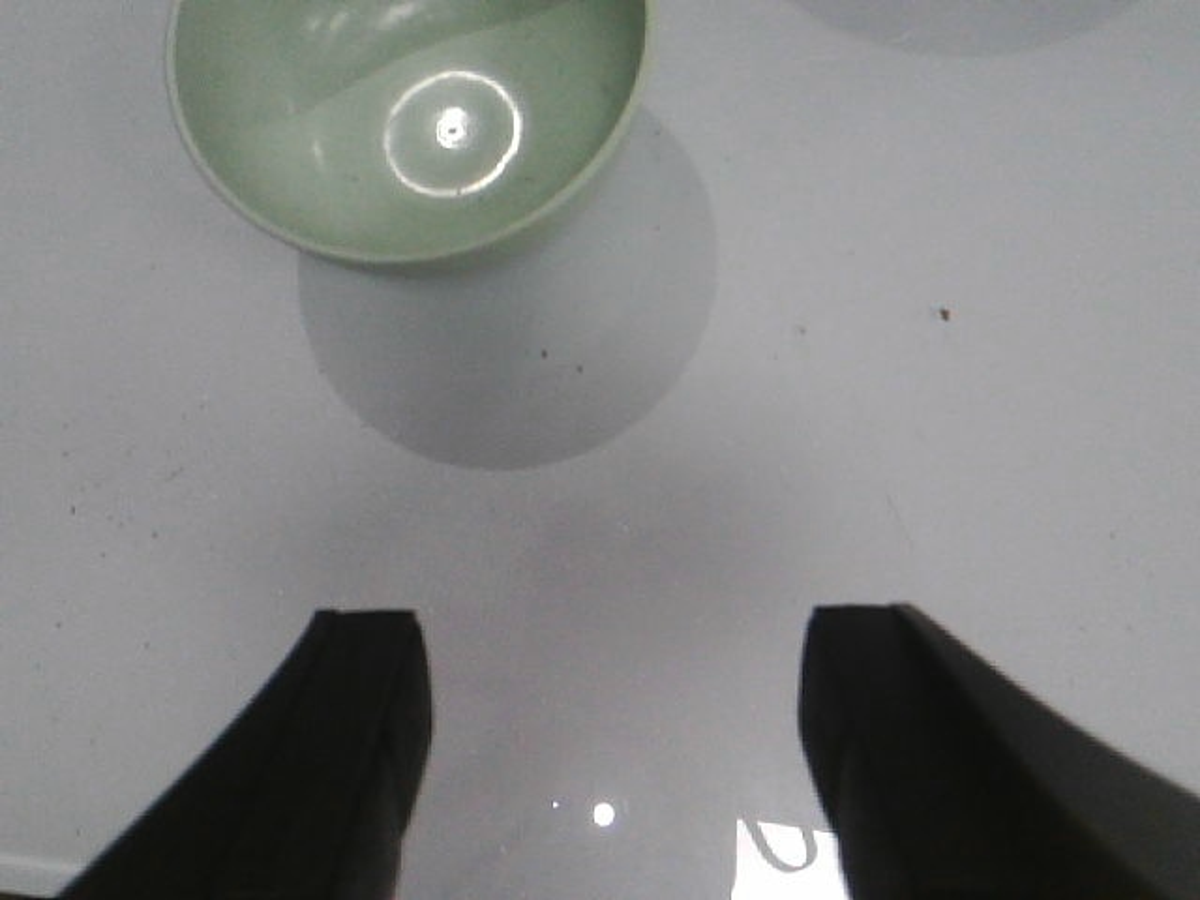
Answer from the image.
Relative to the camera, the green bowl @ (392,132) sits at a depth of 31.3cm.
